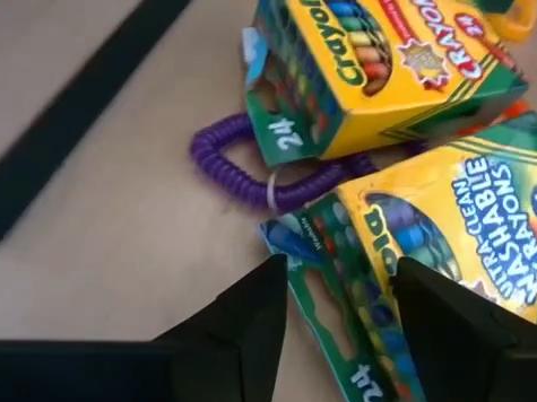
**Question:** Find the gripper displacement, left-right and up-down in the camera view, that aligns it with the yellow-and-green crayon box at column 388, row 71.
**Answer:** 0.8 inches to the right, then 2.2 inches up

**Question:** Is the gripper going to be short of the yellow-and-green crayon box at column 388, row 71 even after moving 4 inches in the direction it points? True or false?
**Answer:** false

